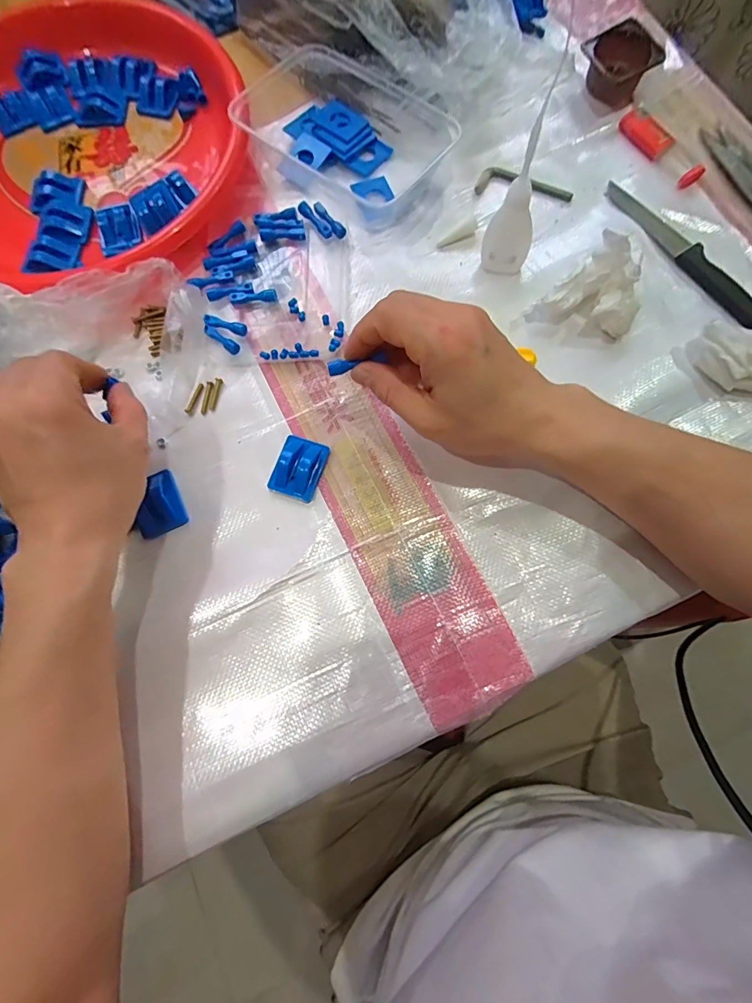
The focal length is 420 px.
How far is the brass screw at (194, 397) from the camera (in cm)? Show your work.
Edge pixels: (202, 383), (187, 414)
True size ≈ 2.7 cm
Size in the image = √((202 - 187)² + (414 - 383)²) = 34 px
Depth = focal length · true size / size in the image = 420 · 2.7 / 34 = 33.4 cm
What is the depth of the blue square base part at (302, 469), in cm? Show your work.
Edge pixels: (309, 440), (287, 496)
True size ≈ 4.4 cm
Size in the image = √((309 - 287)² + (496 - 440)²) = 60 px
Depth = focal length · true size / size in the image = 420 · 4.4 / 60 = 30.8 cm
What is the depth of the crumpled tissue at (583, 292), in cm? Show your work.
Edge pixels: (617, 232), (529, 323)
True size ≈ 9.3 cm
Size in the image = √((617 - 529)² + (323 - 232)²) = 127 px
Depth = focal length · true size / size in the image = 420 · 9.3 / 127 = 30.8 cm
